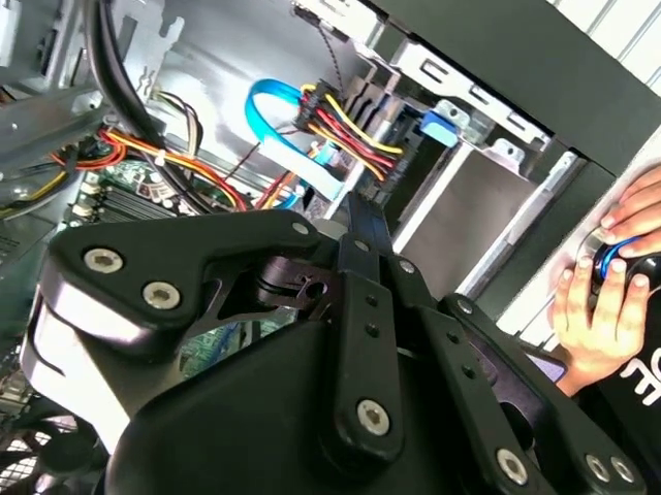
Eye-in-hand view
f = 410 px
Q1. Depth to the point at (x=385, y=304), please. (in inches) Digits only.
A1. 4

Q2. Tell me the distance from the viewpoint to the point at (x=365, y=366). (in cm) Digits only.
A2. 7

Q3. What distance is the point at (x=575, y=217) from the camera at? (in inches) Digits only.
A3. 8

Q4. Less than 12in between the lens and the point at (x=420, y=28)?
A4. Yes

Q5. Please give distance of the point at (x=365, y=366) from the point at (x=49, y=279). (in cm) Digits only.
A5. 6

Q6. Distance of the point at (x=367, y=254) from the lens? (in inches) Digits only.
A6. 5

